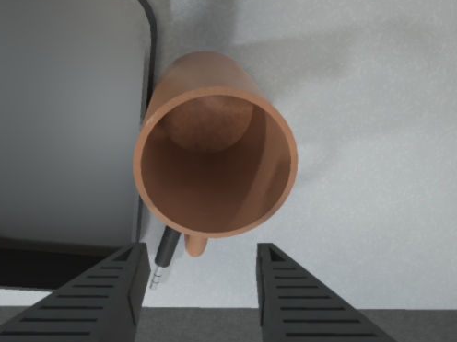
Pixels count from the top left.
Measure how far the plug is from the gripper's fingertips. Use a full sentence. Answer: The Euclidean distance from the gripper fingertips to the plug is 6.2 inches.
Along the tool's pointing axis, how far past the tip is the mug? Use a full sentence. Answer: Along the tool axis, the mug sits beyond the tool tip by 5.2 inches.
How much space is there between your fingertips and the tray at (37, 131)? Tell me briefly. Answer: Straight-line range from the fingertips to the tray: 6.6 inches.
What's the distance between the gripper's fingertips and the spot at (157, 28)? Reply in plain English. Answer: Straight-line range from the fingertips to the spot at (157, 28): 6.0 inches.
